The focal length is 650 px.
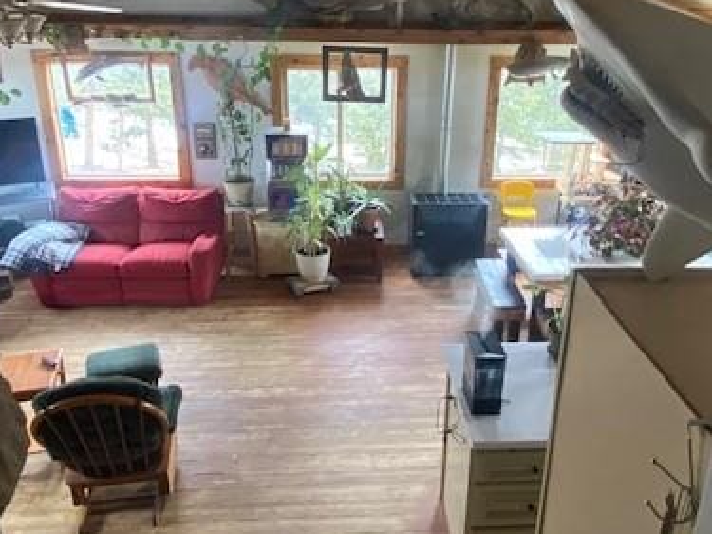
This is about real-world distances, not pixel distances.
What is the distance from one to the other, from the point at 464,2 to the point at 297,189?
2143 mm

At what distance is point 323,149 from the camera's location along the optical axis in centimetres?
587

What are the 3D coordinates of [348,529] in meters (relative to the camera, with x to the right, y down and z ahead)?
(-0.03, 1.32, 3.39)

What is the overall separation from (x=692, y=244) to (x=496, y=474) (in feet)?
5.97

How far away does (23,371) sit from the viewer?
3993mm

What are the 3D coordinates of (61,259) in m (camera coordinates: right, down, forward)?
(-2.35, -0.07, 5.29)

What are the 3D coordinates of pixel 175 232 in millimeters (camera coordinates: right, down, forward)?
(-1567, -307, 5715)

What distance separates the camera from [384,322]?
5.26m

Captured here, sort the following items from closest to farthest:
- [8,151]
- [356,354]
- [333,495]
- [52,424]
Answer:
[52,424], [333,495], [356,354], [8,151]

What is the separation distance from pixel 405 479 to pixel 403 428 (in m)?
0.42

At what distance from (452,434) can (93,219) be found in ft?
13.1

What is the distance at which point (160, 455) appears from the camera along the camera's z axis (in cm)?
333

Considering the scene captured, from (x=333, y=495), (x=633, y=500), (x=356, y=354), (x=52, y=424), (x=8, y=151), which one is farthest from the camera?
(x=8, y=151)

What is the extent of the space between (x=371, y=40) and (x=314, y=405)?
296cm

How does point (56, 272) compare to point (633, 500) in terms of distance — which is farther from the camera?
point (56, 272)

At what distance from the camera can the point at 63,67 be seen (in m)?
5.80

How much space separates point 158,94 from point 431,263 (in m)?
2.96

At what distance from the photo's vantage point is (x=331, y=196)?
5675mm

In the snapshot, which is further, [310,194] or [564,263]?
[310,194]

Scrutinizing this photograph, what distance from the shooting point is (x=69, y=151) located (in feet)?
20.2

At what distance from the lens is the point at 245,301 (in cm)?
558

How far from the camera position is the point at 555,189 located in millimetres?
6335

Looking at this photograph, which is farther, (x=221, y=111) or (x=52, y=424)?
(x=221, y=111)
